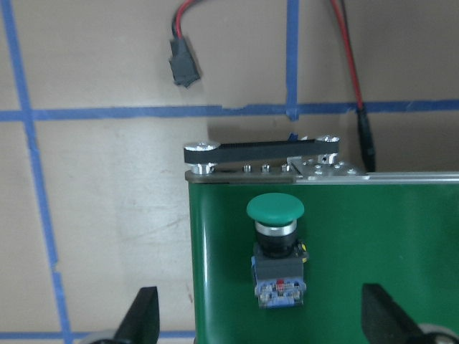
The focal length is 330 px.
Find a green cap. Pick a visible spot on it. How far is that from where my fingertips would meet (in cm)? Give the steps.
Where the fingertips would meet: at (257, 292), depth ≈ 16.0 cm
Green cap: at (275, 209), depth ≈ 23.4 cm
Forward = object depth - fingertip depth = 23.4 - 16.0 = 7.4 cm
Right of the fingertips ≈ 1.8 cm
Down from the fingertips ≈ -3.2 cm
Total distance = √(forward² + right² + down²) = √(7.4² + 1.8² + (-3.2)²) = 8.3 cm
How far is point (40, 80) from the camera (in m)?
0.29
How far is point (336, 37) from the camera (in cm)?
28.5
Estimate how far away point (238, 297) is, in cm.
26.7
